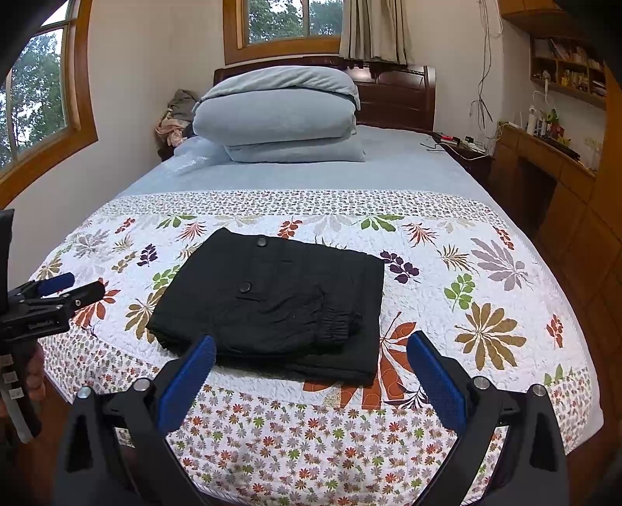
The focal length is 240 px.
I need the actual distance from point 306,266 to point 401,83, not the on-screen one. Approximately 184.3 centimeters
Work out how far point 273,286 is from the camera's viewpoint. Approximately 32.0 centimeters
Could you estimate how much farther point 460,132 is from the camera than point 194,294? Approximately 119.4 centimeters
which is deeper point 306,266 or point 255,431 Point 306,266
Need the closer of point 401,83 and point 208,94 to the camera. Point 208,94
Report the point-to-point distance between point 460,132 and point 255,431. Approximately 228.9 centimeters
